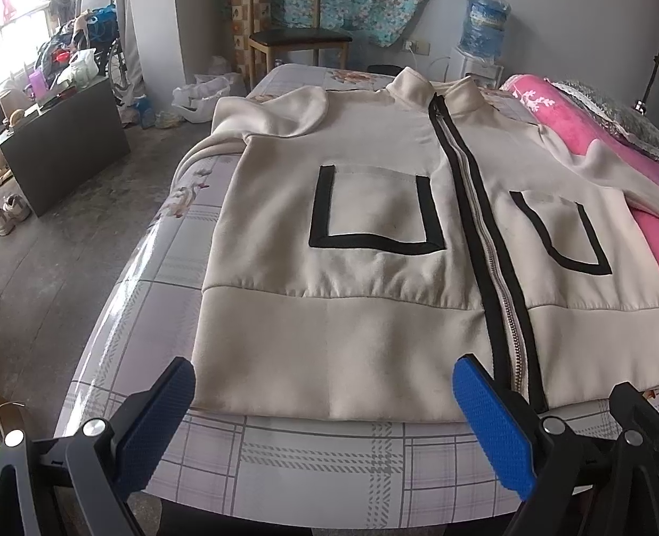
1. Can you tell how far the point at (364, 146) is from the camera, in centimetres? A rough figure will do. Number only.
36
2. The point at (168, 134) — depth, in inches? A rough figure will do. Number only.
54
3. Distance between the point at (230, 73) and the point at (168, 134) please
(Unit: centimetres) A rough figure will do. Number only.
51
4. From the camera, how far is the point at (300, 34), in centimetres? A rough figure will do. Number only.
124
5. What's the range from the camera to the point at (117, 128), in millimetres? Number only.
1158
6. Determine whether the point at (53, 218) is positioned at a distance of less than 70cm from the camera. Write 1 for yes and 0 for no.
0
